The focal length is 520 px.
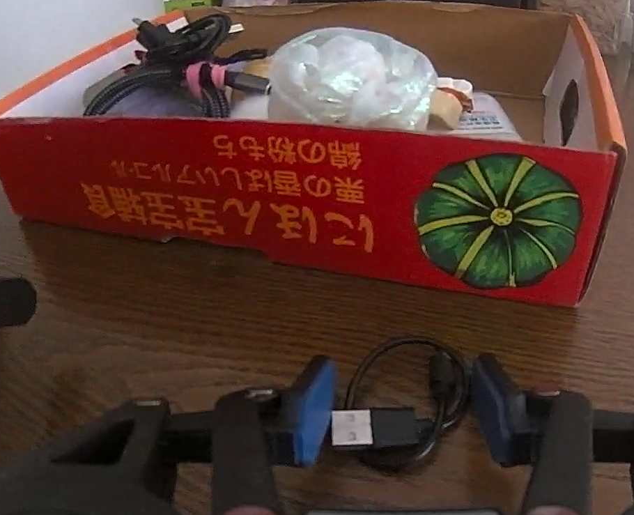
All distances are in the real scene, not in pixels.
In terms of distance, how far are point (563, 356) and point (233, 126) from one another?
5.87 inches

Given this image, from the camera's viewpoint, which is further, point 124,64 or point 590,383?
point 124,64

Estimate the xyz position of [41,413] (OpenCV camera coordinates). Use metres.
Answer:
(-0.112, 0.061, 0.179)

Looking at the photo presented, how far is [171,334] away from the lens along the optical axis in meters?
0.21

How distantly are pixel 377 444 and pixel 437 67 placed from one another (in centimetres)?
31.2

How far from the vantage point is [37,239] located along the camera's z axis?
0.28 meters

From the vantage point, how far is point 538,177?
0.16 m

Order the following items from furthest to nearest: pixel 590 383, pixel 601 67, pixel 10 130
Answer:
1. pixel 10 130
2. pixel 601 67
3. pixel 590 383

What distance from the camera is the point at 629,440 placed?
7.9 centimetres

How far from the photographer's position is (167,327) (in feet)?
0.69

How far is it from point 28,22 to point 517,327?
116.2 centimetres

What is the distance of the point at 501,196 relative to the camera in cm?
16.7

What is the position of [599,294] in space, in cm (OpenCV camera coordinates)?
(11.7, 1.6, 19.4)

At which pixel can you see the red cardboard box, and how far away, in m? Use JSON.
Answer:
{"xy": [291, 210], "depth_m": 0.206}

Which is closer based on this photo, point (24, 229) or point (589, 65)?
point (589, 65)

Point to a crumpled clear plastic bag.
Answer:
(354, 84)

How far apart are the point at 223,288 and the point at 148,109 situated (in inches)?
5.36

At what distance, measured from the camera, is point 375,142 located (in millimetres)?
171

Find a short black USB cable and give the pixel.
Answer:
[403,422]

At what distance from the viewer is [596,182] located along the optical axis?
0.15 m
